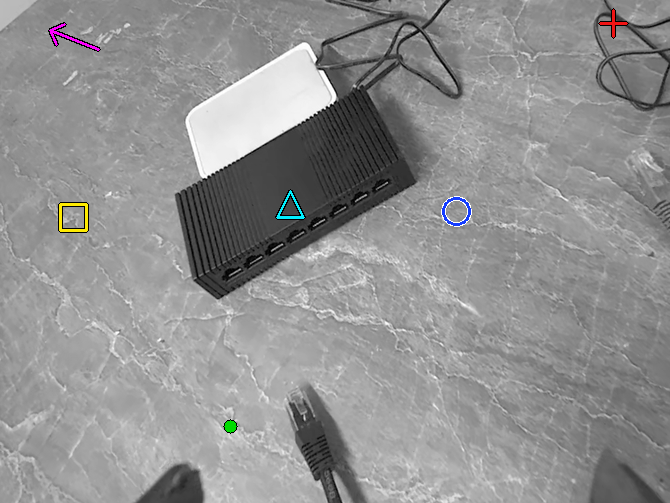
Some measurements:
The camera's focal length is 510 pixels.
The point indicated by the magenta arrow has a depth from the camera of 21.7 inches.
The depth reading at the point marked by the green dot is 11.6 inches.
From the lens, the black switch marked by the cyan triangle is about 12.1 inches away.
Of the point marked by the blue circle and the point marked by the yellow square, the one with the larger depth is the point marked by the yellow square.
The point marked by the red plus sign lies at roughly 12.0 inches from the camera.
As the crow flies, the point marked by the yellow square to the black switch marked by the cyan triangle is 7.9 inches.
